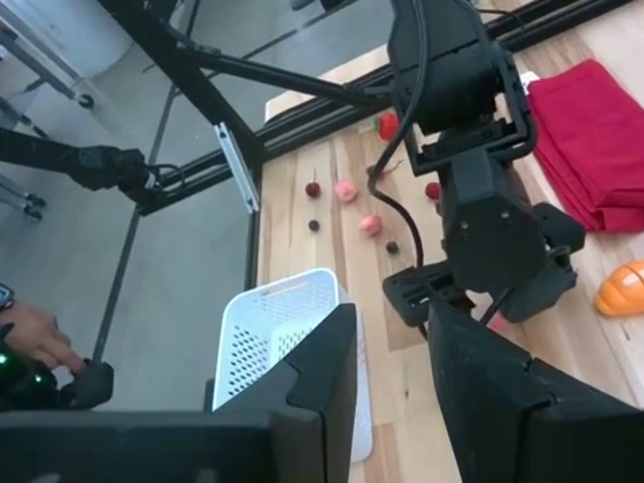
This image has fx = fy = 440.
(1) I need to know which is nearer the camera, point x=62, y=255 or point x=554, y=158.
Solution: point x=554, y=158
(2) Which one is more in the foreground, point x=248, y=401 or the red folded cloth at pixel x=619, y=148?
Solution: point x=248, y=401
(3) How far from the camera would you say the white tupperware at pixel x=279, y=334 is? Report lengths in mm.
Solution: approximately 567mm
